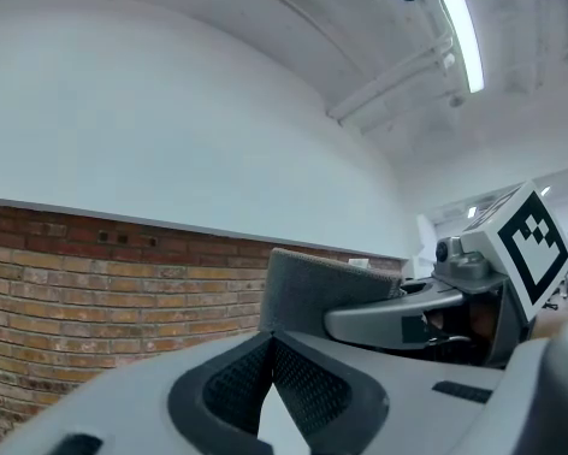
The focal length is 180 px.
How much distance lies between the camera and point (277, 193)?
37.38 inches

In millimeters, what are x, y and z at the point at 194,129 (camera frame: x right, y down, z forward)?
(-393, -450, 717)

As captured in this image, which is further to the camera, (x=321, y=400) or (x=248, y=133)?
(x=248, y=133)

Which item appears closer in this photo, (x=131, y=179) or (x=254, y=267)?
(x=131, y=179)

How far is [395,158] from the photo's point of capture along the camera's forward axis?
2856 mm

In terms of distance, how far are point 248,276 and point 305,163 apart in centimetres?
81.2

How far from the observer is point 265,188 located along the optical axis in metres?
0.902

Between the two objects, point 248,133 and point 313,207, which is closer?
point 248,133

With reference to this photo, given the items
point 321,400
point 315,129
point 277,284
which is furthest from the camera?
point 315,129

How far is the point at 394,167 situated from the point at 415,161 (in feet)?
1.267

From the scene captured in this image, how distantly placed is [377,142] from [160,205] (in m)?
2.950

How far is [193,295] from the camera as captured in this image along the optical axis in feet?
2.209

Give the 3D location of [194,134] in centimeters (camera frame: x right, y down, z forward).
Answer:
(-38.9, -42.2, 71.2)

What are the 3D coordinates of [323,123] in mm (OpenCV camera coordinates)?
(366, -959, 1564)

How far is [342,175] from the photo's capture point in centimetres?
151.2

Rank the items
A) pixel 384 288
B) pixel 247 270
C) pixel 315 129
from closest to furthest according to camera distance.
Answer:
pixel 384 288 → pixel 247 270 → pixel 315 129

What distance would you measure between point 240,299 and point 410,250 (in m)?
2.739

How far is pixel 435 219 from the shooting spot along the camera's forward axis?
3.863m

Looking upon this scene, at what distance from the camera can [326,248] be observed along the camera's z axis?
1181 millimetres

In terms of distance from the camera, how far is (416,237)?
8.173 feet

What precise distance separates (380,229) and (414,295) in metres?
1.933

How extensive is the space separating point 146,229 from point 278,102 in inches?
47.43

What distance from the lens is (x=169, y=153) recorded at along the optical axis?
0.619 meters
